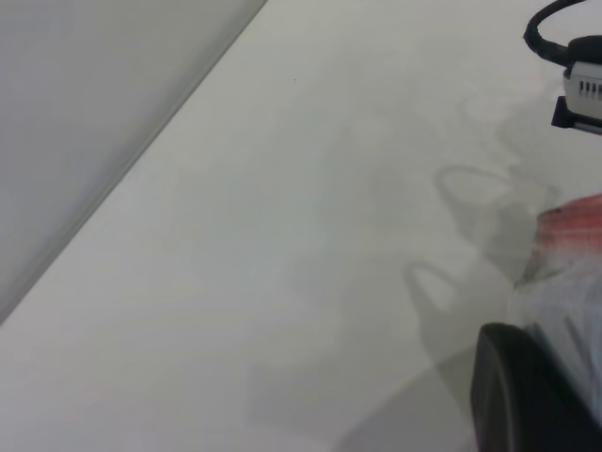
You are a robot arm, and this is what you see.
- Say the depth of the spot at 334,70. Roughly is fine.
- Around 47 centimetres
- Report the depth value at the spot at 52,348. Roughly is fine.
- Around 31 centimetres
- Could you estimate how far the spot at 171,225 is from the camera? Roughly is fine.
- Around 36 centimetres
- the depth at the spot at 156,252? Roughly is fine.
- Around 35 centimetres
